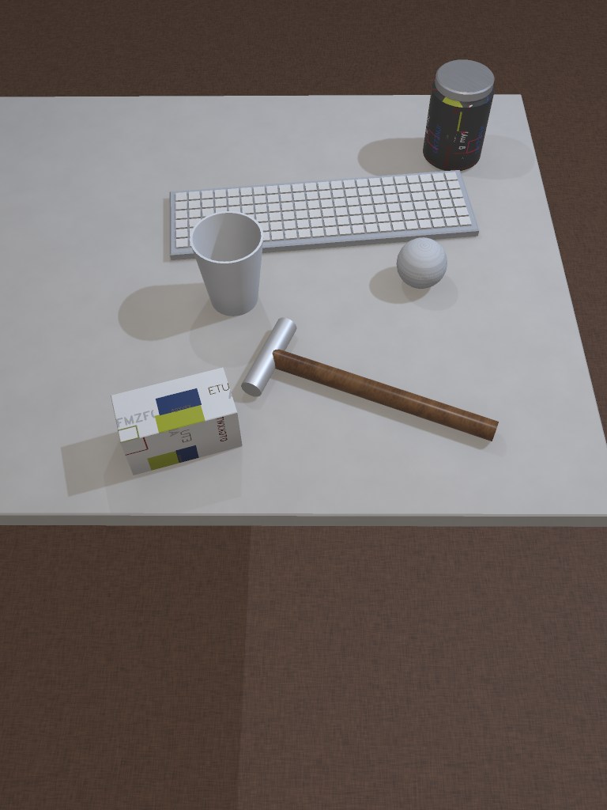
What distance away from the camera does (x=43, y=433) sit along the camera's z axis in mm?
924

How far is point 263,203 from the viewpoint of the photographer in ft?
3.677

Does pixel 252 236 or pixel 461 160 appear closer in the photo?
pixel 252 236

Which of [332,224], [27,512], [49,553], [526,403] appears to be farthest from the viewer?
[49,553]

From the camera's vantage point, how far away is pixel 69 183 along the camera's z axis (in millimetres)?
1173

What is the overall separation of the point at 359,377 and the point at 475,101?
17.69 inches

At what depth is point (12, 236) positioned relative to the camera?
3.644ft

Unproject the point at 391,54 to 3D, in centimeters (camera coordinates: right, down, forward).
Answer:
(31.5, -125.1, 276.4)

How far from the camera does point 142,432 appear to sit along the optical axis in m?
0.837

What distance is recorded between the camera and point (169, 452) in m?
0.875

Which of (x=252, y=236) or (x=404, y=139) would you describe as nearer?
(x=252, y=236)

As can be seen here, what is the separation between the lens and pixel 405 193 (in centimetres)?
113.1

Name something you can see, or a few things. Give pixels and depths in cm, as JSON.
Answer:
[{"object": "jar", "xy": [458, 115], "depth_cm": 109.0}, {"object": "ball", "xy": [421, 263], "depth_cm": 99.4}]

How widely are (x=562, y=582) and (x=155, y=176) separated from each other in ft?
3.855

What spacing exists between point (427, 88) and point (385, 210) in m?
1.765

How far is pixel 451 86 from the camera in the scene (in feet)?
3.519

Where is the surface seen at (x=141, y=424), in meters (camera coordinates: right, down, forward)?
(-0.176, 0.021, 0.843)

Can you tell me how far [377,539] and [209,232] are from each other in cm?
94.9
